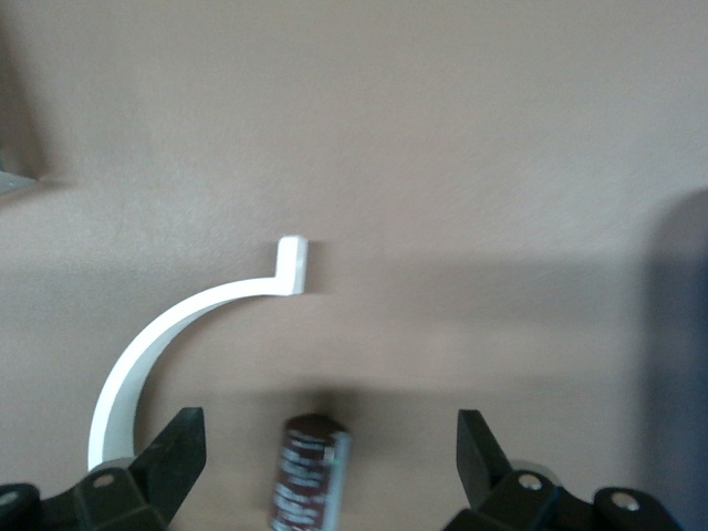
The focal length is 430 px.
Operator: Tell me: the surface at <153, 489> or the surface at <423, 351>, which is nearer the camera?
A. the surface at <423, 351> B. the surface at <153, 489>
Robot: B
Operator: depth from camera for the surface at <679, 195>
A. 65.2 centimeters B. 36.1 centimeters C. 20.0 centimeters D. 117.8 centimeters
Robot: C
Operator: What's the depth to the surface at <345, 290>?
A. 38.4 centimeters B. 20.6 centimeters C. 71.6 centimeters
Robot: B
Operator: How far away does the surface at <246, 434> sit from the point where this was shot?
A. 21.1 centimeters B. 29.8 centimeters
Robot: A
